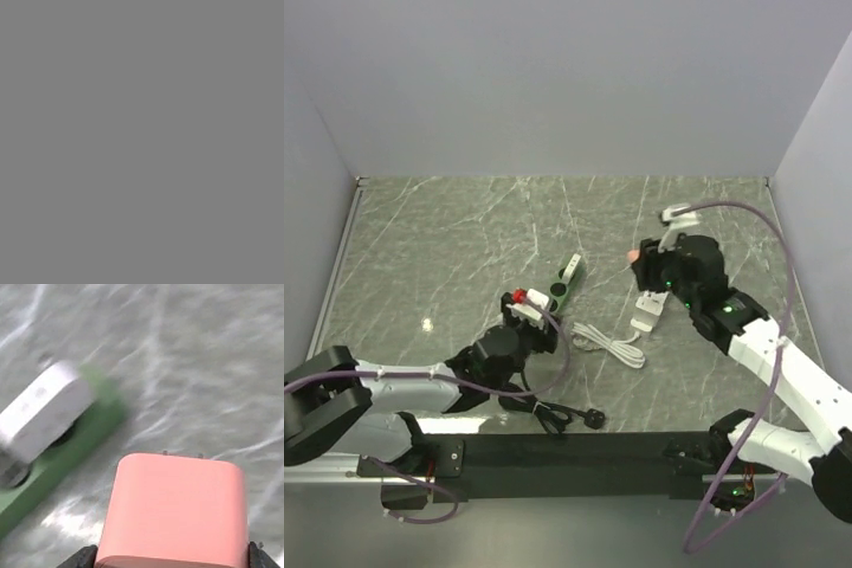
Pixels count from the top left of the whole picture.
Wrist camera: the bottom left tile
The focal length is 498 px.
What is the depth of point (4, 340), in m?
0.418
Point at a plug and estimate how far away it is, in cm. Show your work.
Location: (173, 532)
Edges: (103, 529), (247, 544)
Size in pixels = sqrt((247 - 103)^2 + (544 - 529)^2) = 145 px
Real size: about 4.0 cm
Distance = focal length * real size / size in pixels = 498 * 4.0 / 145 = 13.7 cm
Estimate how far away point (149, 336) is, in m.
0.402
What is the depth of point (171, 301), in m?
0.409
